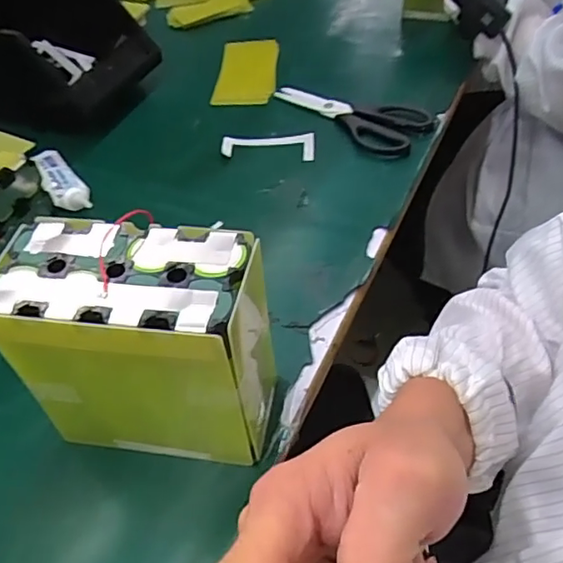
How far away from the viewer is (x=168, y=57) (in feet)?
2.82

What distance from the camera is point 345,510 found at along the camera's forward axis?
18.7 cm

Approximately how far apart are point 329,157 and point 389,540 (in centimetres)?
47.0

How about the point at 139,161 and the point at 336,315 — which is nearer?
the point at 336,315

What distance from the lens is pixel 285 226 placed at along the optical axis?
53.3 cm

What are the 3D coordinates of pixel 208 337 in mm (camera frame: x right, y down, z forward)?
(-35, 27, 278)

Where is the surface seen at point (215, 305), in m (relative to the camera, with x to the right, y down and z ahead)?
(-0.033, 0.012, 0.287)

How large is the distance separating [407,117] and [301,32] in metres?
0.27

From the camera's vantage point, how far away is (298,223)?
537 millimetres

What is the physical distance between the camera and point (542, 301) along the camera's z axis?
34.9cm

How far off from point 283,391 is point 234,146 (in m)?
0.31

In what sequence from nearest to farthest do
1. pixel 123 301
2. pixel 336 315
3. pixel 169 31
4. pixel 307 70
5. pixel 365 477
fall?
1. pixel 365 477
2. pixel 123 301
3. pixel 336 315
4. pixel 307 70
5. pixel 169 31

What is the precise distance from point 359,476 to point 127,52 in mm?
619

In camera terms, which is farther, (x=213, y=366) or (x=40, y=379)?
(x=40, y=379)

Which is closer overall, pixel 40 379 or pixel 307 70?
pixel 40 379

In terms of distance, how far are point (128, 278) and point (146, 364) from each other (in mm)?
47

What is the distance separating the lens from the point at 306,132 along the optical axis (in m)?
0.62

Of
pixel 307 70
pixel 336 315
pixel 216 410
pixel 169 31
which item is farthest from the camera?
pixel 169 31

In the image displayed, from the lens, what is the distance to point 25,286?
0.30 m

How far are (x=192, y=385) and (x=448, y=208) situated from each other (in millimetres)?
666

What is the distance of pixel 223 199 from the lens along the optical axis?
56.8 cm

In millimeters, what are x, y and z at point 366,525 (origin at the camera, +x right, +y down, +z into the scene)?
(26, 74, 174)

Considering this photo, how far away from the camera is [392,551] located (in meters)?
0.17
